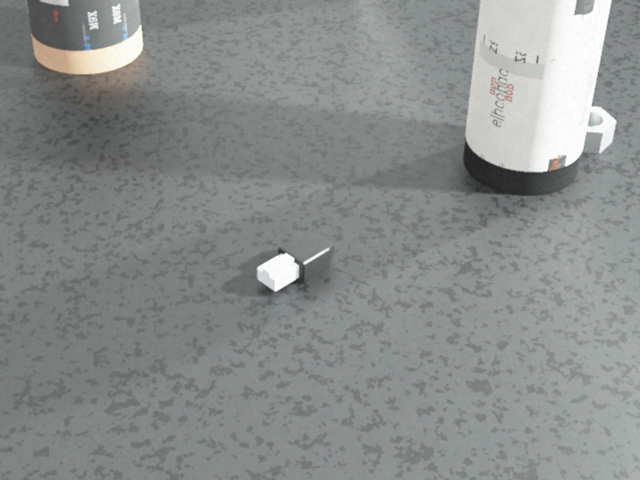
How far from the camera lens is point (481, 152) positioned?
0.566m

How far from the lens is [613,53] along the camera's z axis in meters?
0.688

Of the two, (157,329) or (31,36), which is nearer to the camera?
(157,329)

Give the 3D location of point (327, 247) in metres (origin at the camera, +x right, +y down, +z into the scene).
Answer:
(0.003, 0.003, 0.513)

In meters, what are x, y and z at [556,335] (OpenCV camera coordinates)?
(0.102, 0.041, 0.486)

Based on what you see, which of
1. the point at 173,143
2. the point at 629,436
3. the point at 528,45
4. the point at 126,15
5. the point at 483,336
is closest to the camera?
the point at 629,436

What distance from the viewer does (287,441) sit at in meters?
0.436

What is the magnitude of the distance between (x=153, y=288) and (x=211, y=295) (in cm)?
2.7

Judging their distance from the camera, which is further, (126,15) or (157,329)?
(126,15)

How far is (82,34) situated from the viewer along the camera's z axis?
2.107ft

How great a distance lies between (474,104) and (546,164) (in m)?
0.047

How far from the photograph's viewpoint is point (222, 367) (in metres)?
0.467

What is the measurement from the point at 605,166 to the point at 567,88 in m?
0.075

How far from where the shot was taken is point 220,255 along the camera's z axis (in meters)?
0.526

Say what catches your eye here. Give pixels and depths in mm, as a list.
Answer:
- plug [297, 260]: 505 mm

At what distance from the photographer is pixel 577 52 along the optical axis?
20.51 inches

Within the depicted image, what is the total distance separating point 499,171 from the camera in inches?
22.21

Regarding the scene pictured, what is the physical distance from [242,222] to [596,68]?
0.186 meters
